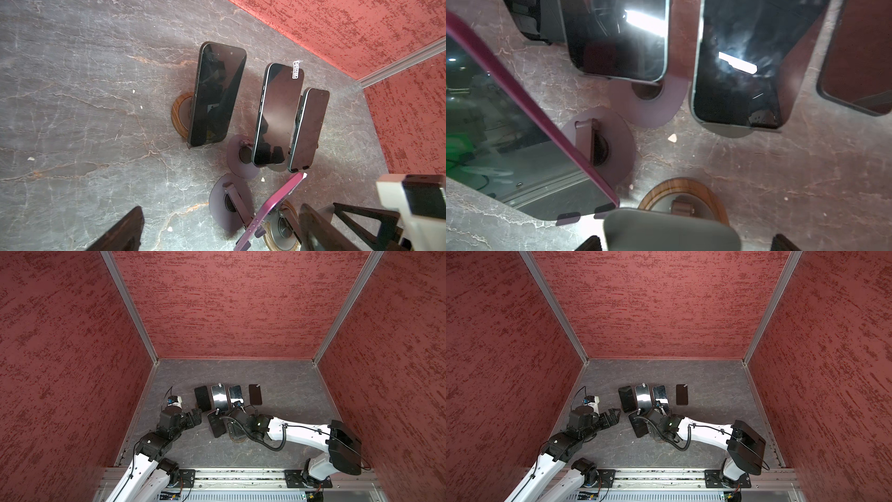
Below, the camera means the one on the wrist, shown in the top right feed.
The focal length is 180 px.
Question: How far do the arm's fingertips sit from the magenta phone @ (502, 128), in meters?
Answer: 0.101 meters.

